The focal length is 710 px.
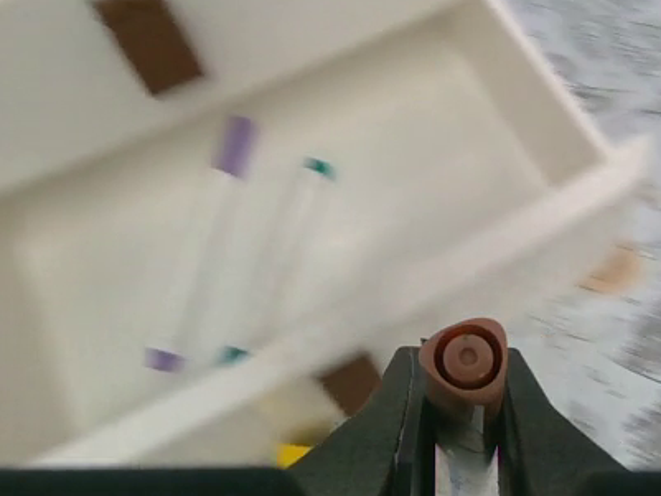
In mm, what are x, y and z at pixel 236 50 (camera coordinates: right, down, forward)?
(-31, -69, 263)

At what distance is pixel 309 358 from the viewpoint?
0.237 m

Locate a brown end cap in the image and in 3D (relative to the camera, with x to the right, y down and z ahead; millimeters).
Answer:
(464, 358), at (23, 19, 119)

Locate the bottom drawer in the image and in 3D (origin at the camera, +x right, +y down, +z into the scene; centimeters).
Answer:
(271, 210), at (-2.6, -1.8, 34.4)

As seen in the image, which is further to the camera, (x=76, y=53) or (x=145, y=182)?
(x=145, y=182)

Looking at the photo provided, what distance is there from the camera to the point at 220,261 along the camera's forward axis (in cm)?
34.5

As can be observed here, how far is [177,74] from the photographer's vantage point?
25.0 centimetres

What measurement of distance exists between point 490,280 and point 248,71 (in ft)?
0.384

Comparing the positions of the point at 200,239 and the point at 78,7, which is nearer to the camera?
the point at 78,7

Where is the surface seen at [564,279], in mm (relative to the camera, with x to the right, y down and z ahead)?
(99, 13, 289)

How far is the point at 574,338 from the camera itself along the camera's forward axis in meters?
0.291

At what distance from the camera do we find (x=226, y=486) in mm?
36

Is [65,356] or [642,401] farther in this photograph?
[65,356]

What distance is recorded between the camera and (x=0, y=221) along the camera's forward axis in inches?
13.81

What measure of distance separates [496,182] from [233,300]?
133 mm

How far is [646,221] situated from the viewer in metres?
0.303

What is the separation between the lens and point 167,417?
0.239 m

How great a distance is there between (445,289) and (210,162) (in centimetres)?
16.2

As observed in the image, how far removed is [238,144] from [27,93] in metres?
0.114
